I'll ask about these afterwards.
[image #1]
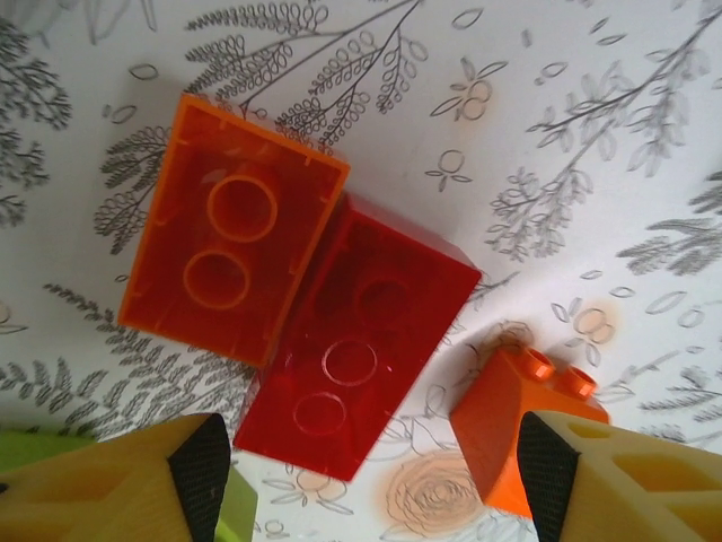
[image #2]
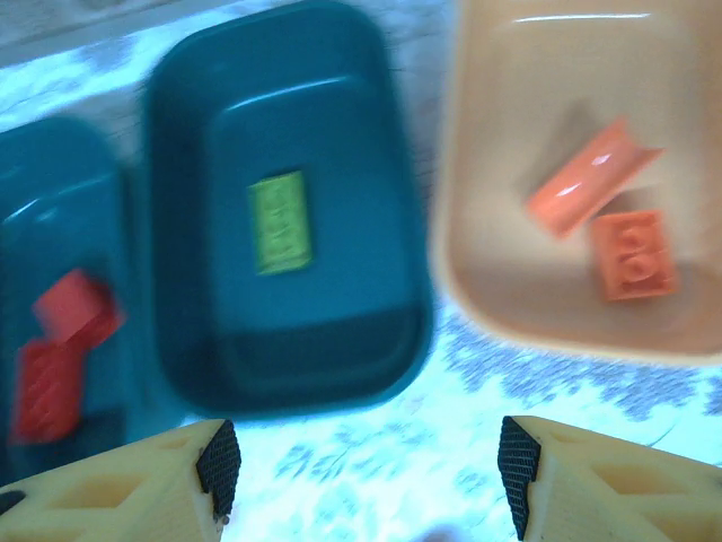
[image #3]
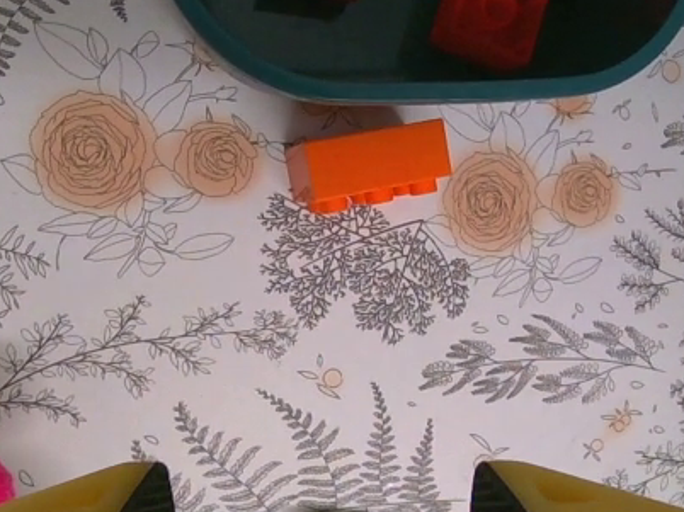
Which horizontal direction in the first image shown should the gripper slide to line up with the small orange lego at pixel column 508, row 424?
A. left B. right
B

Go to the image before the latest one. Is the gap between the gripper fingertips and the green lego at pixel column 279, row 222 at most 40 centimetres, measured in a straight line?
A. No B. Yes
B

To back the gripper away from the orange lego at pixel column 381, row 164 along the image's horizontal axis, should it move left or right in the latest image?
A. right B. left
B

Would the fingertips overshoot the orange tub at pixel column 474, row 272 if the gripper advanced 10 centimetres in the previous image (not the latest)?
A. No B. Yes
A

